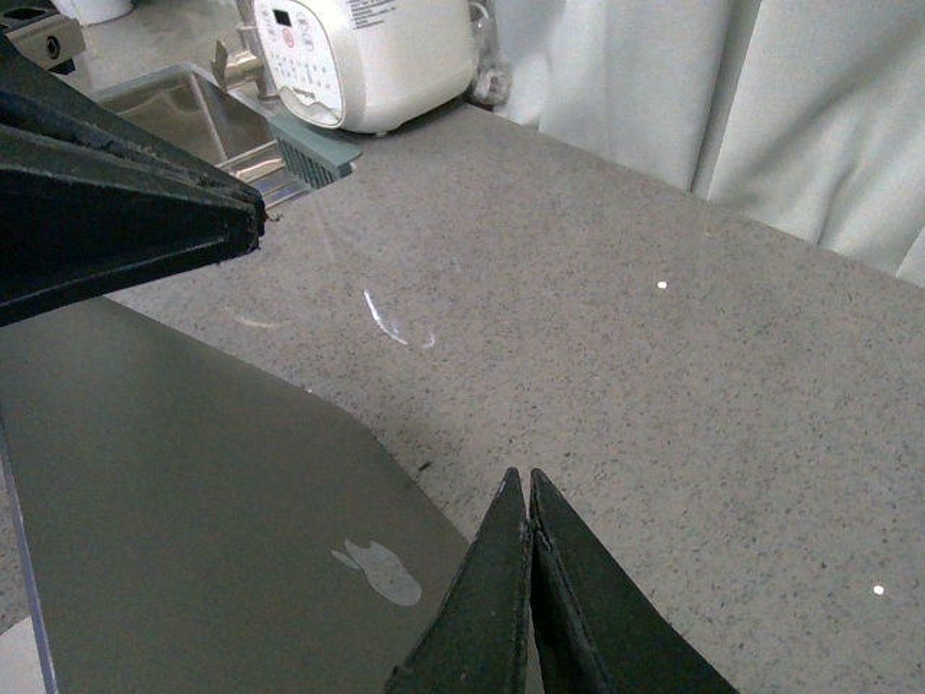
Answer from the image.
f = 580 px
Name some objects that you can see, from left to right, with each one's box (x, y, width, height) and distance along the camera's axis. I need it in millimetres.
1. metal faucet: [211, 0, 68, 100]; 752 mm
2. white container: [254, 0, 222, 133]; 583 mm
3. white curtain: [494, 0, 431, 286]; 416 mm

